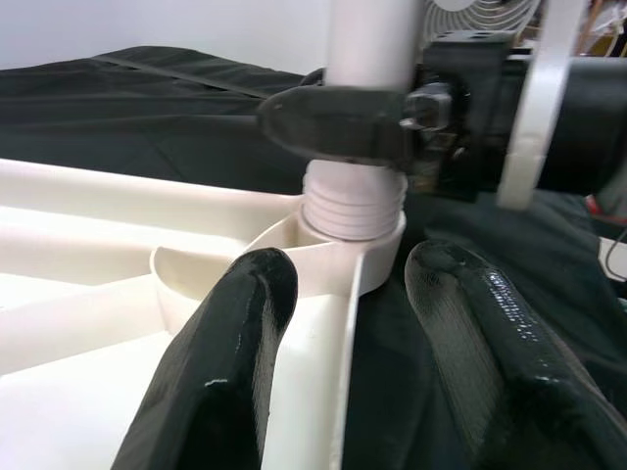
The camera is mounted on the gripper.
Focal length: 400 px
- distance camera the corner socket near (338,240)
I need it in meters.
- 0.184 m
- distance camera the spot at pixel (408,392)
I need it in meters.
- 0.163 m
- distance camera the spot at pixel (95,333)
I need it in meters.
- 0.162 m
- distance camera the spot at pixel (574,326)
I need it in meters.
- 0.215 m
- distance camera the spot at pixel (480,310)
I need it in meters.
- 0.066 m
- distance camera the spot at pixel (349,205)
I need it in meters.
- 0.177 m
- How far is the corner socket near (338,240) to the spot at pixel (408,392), in meters?
- 0.072 m
